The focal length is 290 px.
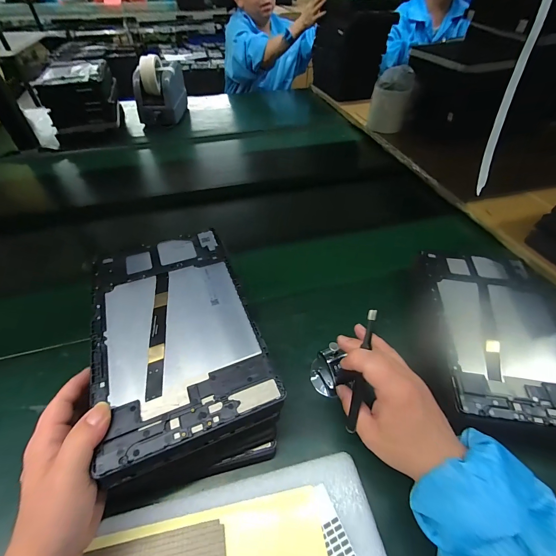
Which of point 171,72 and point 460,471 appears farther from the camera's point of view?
point 171,72

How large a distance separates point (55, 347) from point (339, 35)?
1.048m

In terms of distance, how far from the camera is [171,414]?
23.5cm

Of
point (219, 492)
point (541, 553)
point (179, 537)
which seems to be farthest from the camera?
point (219, 492)

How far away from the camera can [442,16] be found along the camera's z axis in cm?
111.6

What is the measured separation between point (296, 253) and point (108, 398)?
15.29 inches

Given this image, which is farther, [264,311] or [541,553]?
[264,311]

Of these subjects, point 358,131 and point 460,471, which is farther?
point 358,131

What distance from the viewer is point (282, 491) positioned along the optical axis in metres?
0.283

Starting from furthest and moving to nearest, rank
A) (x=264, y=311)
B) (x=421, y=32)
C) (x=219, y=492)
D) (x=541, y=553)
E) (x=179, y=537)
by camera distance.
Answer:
(x=421, y=32) > (x=264, y=311) > (x=219, y=492) > (x=179, y=537) > (x=541, y=553)

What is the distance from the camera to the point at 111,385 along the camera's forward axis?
252 mm

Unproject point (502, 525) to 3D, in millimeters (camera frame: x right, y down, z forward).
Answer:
(165, 182, 217)

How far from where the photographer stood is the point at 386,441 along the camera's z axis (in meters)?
0.266

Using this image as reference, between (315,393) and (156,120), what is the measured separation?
88.9 cm

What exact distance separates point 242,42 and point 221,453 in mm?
1256

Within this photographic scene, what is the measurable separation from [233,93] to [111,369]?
1.286 meters

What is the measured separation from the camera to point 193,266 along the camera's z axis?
34.6 centimetres

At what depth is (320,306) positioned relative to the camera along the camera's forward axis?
1.444ft

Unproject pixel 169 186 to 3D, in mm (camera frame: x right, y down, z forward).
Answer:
(-364, -308, 991)

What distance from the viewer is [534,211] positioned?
48.9cm

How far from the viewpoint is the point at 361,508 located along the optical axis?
277 millimetres

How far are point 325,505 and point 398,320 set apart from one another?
0.246 m

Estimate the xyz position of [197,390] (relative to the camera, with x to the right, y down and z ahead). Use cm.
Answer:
(-6.8, 9.4, 24.7)
